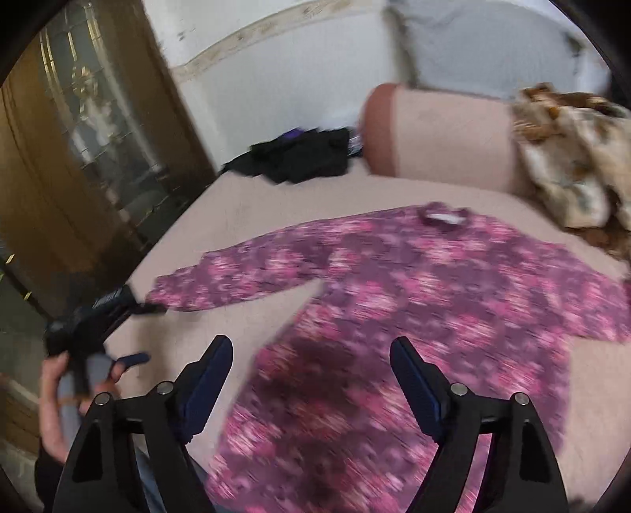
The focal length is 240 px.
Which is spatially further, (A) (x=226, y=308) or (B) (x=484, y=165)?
(B) (x=484, y=165)

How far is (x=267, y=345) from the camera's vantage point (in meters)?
0.295

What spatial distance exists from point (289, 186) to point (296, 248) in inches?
11.94

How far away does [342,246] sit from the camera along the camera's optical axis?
367 millimetres

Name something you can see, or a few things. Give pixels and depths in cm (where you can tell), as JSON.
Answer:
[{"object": "white label", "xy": [444, 216], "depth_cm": 35.6}, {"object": "cream-and-brown patterned cloth", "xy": [568, 158]}, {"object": "pink cylindrical bolster pillow", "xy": [442, 134], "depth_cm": 45.4}]

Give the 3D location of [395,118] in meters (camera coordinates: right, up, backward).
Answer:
(0.204, 0.379, -0.495)

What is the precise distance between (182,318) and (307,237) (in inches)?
10.24

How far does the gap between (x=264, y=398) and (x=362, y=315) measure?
0.495ft

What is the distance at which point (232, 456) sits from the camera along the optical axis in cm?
19.6

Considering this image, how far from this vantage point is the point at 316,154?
56.4 centimetres

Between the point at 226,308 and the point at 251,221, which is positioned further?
the point at 251,221

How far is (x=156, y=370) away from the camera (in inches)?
12.42

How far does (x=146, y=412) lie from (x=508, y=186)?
702 millimetres

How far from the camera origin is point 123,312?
8.12 inches

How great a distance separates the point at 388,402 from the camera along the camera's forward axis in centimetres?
21.4

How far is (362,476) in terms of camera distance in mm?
164

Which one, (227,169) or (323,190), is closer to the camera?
(323,190)

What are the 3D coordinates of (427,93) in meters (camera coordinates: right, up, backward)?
(0.306, 0.473, -0.468)
